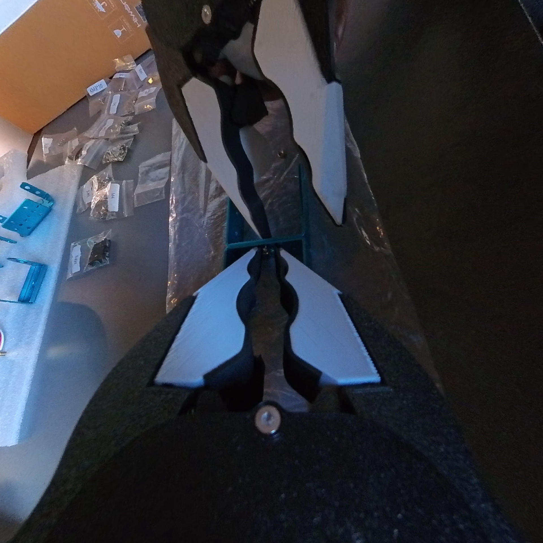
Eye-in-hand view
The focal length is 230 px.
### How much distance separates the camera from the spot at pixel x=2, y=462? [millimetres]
Roughly 196 mm.

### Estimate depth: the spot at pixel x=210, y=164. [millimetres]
Roughly 145 mm.

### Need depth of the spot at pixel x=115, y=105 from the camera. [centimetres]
Roughly 30.6 cm.

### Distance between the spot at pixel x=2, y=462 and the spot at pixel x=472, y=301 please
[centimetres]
Roughly 38.0 cm.

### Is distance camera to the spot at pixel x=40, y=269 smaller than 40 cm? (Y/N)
Y.

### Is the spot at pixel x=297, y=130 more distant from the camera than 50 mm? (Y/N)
Y.

